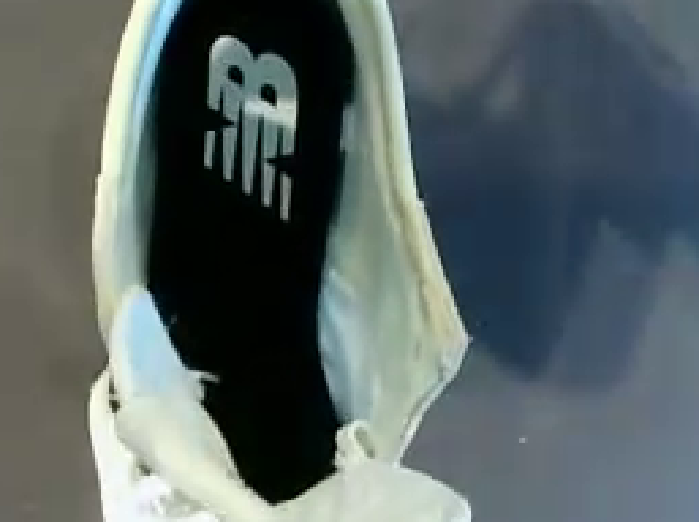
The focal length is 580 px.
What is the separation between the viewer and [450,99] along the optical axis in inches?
9.33

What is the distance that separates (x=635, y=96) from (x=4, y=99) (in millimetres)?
285

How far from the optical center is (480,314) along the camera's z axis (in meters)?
0.24

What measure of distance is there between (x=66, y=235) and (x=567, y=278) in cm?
21.5

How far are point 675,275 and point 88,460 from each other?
29.9cm

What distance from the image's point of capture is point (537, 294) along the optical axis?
250 millimetres

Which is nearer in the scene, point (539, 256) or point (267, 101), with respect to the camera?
point (267, 101)

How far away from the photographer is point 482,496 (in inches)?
9.88

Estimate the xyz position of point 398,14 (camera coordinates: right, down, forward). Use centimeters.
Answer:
(2.4, -10.7, 23.1)

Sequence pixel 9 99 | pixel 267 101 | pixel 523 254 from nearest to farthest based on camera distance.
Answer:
pixel 267 101, pixel 9 99, pixel 523 254

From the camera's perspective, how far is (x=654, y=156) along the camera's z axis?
262 millimetres

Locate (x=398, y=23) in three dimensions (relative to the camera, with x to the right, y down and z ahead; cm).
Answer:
(2.4, -10.3, 23.1)

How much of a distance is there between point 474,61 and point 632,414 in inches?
7.38

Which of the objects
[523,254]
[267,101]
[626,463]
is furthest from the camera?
[626,463]

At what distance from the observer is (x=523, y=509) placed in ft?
0.84

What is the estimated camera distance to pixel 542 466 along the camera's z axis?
10.12 inches

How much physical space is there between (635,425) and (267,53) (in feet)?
0.81

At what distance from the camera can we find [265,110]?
0.586 ft

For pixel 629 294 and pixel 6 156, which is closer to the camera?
pixel 6 156

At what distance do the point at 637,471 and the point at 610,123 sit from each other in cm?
18.0

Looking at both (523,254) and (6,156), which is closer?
(6,156)

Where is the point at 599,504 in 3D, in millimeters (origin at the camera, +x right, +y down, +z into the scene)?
(139, 120, 267)

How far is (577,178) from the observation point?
0.827ft
